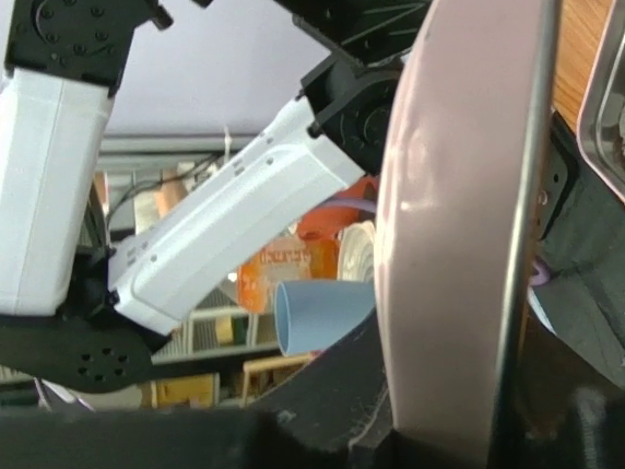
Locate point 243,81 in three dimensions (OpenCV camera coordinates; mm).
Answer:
(-73, -170, 799)

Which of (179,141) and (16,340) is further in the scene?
(179,141)

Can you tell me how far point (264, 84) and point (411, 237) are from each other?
2.500 feet

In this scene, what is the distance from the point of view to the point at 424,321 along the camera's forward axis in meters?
0.066

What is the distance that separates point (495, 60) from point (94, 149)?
407 millimetres

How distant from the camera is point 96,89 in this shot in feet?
1.372

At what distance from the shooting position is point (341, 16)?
33.2cm

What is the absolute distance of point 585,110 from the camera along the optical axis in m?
0.352

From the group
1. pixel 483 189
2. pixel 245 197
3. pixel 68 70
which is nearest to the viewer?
pixel 483 189

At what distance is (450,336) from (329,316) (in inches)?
26.99

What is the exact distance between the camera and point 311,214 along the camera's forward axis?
0.878 m

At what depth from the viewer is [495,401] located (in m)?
0.065

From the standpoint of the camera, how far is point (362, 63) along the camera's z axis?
35.4 centimetres

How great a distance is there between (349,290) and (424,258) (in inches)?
28.01

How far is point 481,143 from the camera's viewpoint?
62 millimetres

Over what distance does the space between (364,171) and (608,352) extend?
19.9 centimetres

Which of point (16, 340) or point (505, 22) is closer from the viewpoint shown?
point (505, 22)

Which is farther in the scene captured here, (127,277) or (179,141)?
(179,141)

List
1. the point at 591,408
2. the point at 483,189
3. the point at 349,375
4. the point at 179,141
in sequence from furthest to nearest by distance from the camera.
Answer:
the point at 179,141, the point at 349,375, the point at 483,189, the point at 591,408

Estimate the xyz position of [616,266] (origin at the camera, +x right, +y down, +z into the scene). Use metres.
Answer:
(0.185, 0.020, 0.406)

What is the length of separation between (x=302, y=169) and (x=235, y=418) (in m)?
0.449

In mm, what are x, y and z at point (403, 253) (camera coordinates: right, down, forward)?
(9, 2, 66)

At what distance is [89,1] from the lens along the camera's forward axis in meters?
0.382
